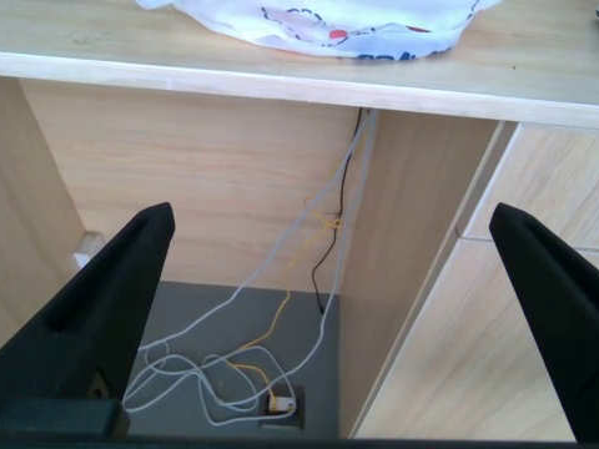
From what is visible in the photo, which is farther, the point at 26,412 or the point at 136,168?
the point at 136,168

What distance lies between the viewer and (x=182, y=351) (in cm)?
112.2

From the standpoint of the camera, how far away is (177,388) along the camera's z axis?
106.2cm

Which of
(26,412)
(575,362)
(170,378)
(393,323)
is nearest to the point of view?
(26,412)

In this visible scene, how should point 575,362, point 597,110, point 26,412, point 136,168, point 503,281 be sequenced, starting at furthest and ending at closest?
1. point 136,168
2. point 503,281
3. point 597,110
4. point 575,362
5. point 26,412

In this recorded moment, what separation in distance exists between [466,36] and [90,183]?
3.066 feet

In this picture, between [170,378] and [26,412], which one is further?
[170,378]

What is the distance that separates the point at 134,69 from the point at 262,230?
81.4cm

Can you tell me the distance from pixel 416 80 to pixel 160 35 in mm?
201

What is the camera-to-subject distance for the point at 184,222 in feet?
3.60

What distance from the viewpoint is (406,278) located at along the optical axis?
21.62 inches

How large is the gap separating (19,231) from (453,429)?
96.5cm

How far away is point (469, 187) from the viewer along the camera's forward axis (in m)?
0.37

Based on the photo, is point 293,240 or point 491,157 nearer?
point 491,157

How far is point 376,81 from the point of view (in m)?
0.29

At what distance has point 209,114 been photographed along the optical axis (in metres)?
0.86

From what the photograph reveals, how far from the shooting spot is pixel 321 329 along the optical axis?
1.17m

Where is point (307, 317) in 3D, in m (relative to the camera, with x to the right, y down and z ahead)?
(0.024, 0.273, 1.189)

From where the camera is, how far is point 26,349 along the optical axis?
7.3 centimetres

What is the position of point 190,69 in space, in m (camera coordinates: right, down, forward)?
(-0.076, -0.108, 0.287)

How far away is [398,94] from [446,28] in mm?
85

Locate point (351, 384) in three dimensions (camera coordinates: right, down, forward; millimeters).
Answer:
(113, 352, 887)

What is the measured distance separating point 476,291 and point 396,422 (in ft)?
1.34
